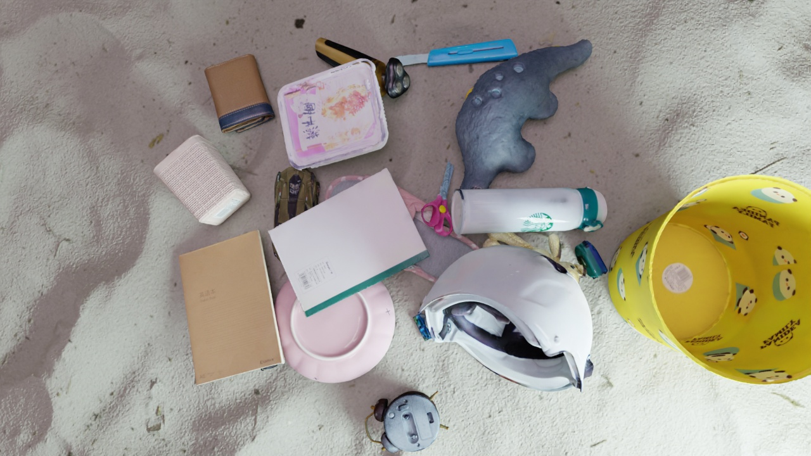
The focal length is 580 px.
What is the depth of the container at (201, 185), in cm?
91.2
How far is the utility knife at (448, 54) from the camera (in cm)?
93.7
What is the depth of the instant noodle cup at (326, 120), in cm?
89.7
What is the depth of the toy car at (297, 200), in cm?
91.9
